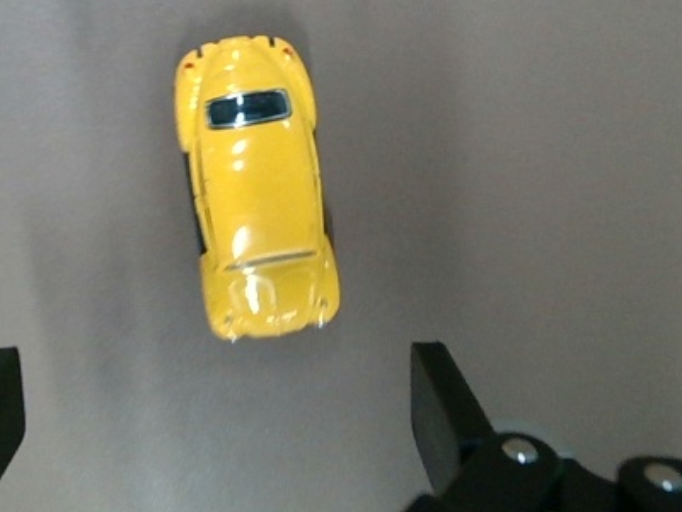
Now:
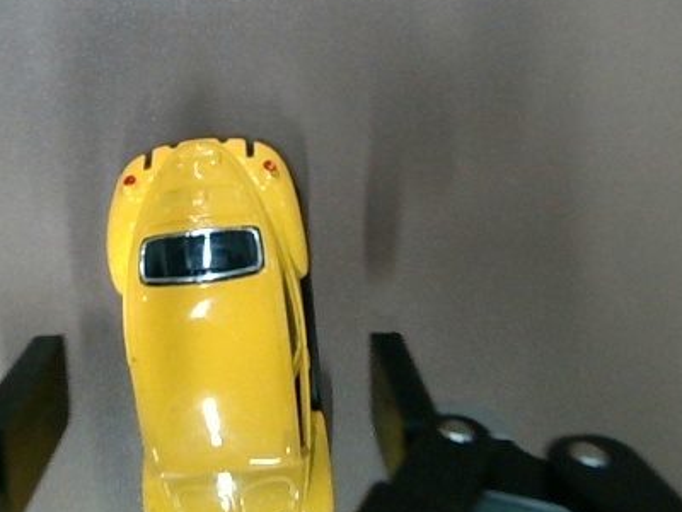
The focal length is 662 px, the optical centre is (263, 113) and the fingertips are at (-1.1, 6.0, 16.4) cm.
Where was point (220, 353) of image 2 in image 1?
[261, 174]
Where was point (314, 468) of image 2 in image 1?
[326, 261]
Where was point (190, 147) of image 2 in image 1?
[229, 42]
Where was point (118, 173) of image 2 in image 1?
[175, 64]
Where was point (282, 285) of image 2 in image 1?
[302, 127]
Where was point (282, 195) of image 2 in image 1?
[297, 72]
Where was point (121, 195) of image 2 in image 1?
[183, 75]
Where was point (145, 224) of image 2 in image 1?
[206, 91]
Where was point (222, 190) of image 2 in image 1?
[256, 67]
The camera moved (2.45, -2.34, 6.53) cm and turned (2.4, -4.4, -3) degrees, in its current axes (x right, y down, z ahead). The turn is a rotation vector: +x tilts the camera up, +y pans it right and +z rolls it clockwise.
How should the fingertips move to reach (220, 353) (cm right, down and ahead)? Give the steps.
In image 1: (261, 174)
Lens distortion: small
Corrected for the turn = (261, 174) rotated by (-2.4, 4.4, 3) degrees = (308, 203)
Parallax in y = 203 - 353 = -150 px
Pixels from centre = 203 - 113 = 90 px
Depth = (focal length * move down - pixels from centre * move ahead) / parallax = (662 * (-2.34) - 90 * 6.53) / (-150) = (-1549.08 - 587.7) / (-150) = -2136.78 / (-150) = 14.2 cm
Right of the camera = (x - centre x) * depth / focal length = (220 - 263) * 14.2 / 662 = -0.9 cm
Down from the camera = (y - centre y) * depth / focal length = (353 - 113) * 14.2 / 662 = 5.1 cm
From the fingertips = (right, down, depth) - fingertips = (-0.9, 5.1, 14.2) - (-1.1, 6.0, 16.4) = (0.2, -0.9, -2.2) cm
Between the fingers? maybe
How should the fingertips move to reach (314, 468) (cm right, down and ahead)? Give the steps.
In image 1: (326, 261)
Lens distortion: small
Corrected for the turn = (326, 261) rotated by (-2.4, 4.4, 3) degrees = (370, 297)
Parallax in y = 297 - 468 = -171 px
Pixels from centre = 297 - 113 = 184 px
Depth = (focal length * move down - pixels from centre * move ahead) / parallax = (662 * (-2.34) - 184 * 6.53) / (-171) = (-1549.08 - 1201.52) / (-171) = -2750.6 / (-171) = 16.1 cm
Right of the camera = (x - centre x) * depth / focal length = (314 - 263) * 16.1 / 662 = 1.2 cm
Down from the camera = (y - centre y) * depth / focal length = (468 - 113) * 16.1 / 662 = 8.6 cm
From the fingertips = (right, down, depth) - fingertips = (1.2, 8.6, 16.1) - (-1.1, 6.0, 16.4) = (2.3, 2.6, -0.3) cm
Between the fingers? no
